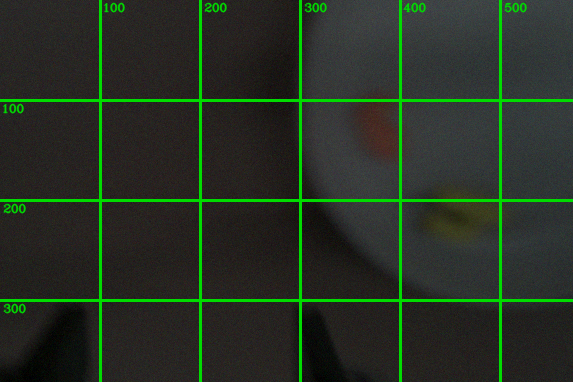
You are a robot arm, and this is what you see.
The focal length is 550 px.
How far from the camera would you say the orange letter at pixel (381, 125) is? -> 0.247 meters
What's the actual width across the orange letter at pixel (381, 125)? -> 0.021 meters
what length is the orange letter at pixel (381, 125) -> 0.031 meters
